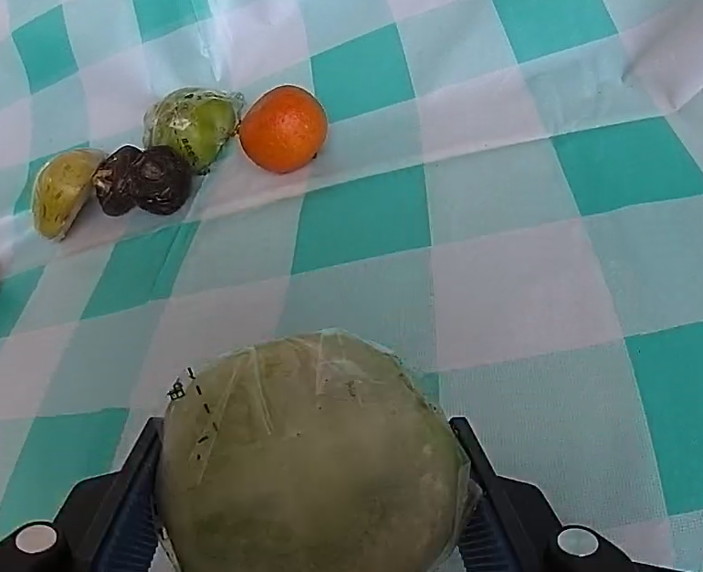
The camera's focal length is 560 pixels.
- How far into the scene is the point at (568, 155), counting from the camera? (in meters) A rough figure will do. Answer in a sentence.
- The point at (568, 155) appears at a camera distance of 0.22 m.
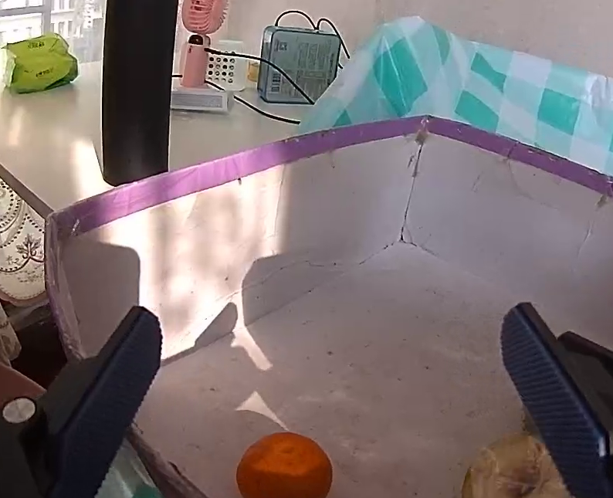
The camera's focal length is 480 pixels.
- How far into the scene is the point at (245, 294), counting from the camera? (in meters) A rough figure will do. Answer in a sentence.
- The point at (245, 294) appears at a camera distance of 0.31 m.
